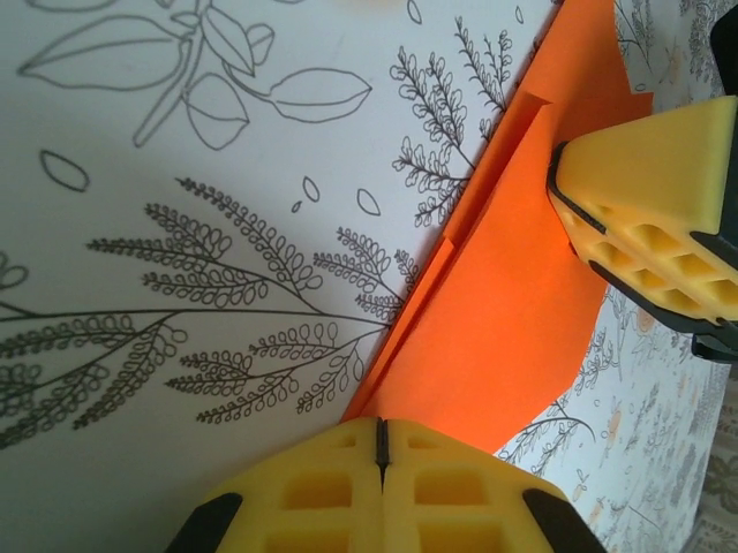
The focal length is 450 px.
Need the left-right offset of the orange paper at pixel x=507, y=312 wrt the fingertips.

3.5 cm to the right.

Quick check: fingertips to the orange paper at pixel x=507, y=312, along the approach axis, how far?

~3.7 cm.

